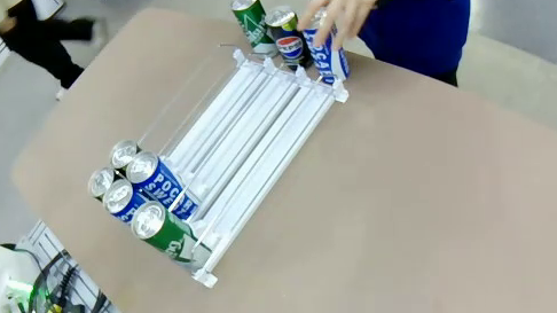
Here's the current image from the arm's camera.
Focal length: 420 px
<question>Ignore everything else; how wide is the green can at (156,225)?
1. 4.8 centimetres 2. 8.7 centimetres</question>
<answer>1</answer>
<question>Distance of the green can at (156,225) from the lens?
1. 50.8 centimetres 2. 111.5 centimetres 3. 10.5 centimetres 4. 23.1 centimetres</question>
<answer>1</answer>
